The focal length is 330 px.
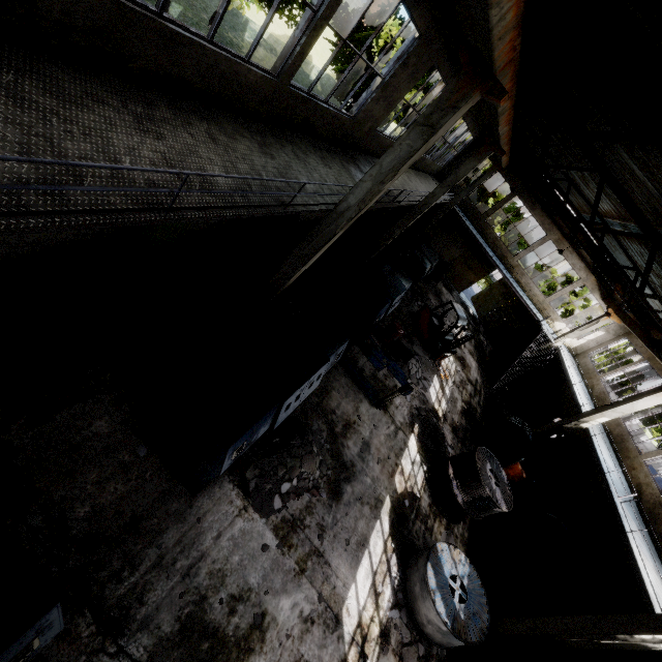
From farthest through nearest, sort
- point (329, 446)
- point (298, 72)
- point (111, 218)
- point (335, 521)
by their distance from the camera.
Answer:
point (298, 72)
point (329, 446)
point (335, 521)
point (111, 218)

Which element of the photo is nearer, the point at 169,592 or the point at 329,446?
the point at 169,592

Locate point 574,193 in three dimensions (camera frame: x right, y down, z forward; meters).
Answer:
(14.10, -7.93, 19.16)

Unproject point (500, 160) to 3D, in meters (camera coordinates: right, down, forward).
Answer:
(9.96, -10.02, 19.50)

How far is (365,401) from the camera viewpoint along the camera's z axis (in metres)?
11.6

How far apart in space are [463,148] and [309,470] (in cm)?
2572

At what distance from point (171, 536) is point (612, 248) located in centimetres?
2599

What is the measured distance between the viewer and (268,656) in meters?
5.84

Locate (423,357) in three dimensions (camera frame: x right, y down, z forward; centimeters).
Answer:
(472, 135, 1689)

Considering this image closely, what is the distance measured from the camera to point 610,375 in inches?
846

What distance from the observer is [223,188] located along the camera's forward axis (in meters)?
5.12

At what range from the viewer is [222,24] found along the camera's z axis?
2441cm

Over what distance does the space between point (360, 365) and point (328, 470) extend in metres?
4.57

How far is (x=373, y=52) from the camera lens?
21344mm

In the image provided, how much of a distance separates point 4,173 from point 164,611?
20.6 feet

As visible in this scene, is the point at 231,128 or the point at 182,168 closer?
the point at 182,168

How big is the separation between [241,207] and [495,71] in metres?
4.82

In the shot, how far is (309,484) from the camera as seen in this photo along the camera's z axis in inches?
323

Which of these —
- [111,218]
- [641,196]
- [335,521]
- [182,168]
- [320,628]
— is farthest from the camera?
[641,196]

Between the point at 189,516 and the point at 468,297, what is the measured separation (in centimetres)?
3134

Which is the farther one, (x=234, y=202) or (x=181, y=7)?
(x=181, y=7)

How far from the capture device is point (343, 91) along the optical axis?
23438mm

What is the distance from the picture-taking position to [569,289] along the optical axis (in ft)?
81.9
